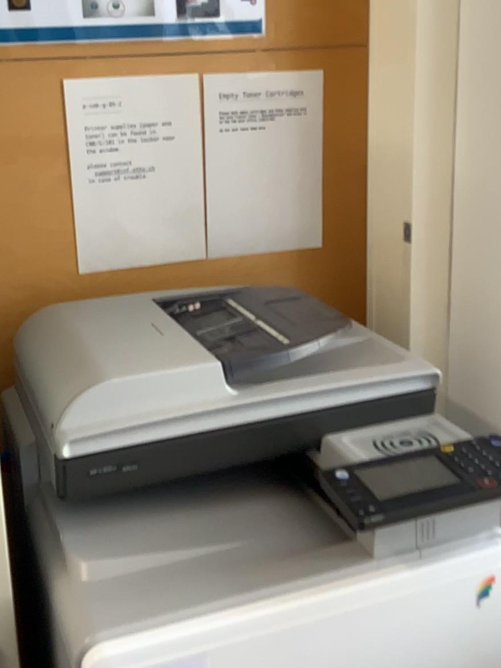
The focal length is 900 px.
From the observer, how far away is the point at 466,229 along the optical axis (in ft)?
4.23

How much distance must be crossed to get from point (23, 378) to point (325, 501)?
397 mm

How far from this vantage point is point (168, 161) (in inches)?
54.9

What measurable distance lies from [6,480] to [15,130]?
0.51 meters

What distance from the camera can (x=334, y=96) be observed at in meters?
1.44

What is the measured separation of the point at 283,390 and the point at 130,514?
229 millimetres

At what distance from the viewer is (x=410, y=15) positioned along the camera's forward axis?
1276 millimetres

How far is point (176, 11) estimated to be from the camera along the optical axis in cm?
133

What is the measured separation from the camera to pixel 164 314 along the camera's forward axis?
47.0 inches

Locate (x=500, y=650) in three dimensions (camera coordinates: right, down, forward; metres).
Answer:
(0.28, 0.36, 1.06)

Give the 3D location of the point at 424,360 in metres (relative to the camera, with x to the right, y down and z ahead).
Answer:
(0.26, 0.04, 1.35)

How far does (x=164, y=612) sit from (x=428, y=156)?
73 cm

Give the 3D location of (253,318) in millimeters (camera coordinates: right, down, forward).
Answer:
(4, -20, 1176)

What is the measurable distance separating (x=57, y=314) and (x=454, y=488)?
550 millimetres

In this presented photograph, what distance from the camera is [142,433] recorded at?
1.00m

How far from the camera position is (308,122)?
1.46 m

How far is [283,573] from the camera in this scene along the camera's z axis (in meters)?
0.95
